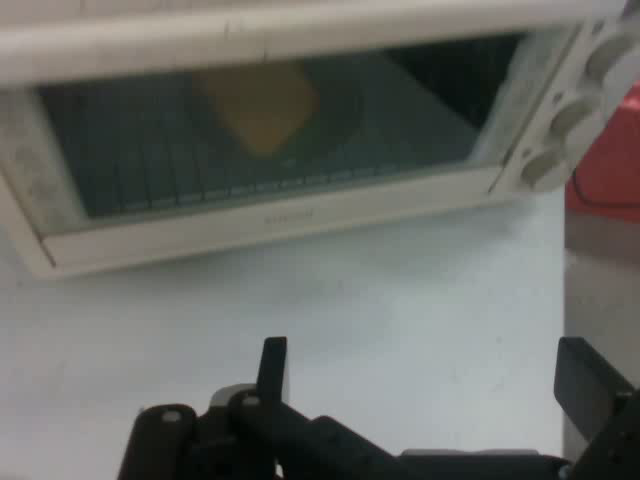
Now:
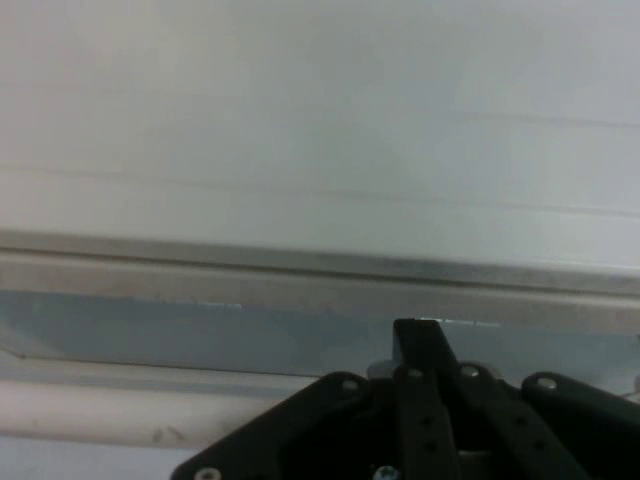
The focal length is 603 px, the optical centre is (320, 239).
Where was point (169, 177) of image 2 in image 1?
out of view
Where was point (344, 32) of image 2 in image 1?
out of view
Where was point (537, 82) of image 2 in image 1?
out of view
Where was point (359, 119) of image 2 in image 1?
out of view
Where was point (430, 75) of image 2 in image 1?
out of view
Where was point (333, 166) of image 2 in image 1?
out of view
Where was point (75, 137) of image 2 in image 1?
out of view
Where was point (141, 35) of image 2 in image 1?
out of view
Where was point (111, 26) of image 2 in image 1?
out of view
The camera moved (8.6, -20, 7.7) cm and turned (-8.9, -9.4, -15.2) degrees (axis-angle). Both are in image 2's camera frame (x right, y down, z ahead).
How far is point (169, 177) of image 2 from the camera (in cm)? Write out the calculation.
Same point in image 1: out of view, so can't triangulate
Estimated depth ~ 21.2 cm
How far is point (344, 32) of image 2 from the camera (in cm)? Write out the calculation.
Same point in image 1: out of view, so can't triangulate
Estimated depth ~ 23.7 cm
